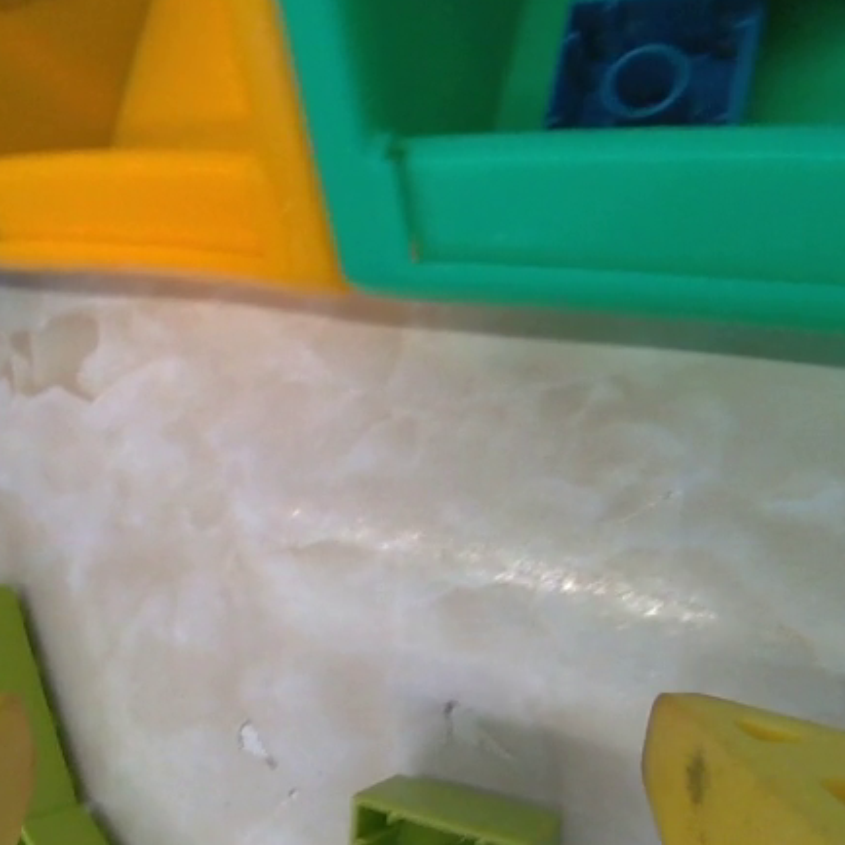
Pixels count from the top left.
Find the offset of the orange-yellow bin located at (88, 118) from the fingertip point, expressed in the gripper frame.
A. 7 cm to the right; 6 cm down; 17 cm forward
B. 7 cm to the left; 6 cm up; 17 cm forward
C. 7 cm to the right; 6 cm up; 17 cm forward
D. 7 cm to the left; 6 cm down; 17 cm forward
B
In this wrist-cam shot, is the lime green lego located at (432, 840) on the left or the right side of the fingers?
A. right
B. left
A
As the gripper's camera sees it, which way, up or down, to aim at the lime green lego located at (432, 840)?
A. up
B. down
B
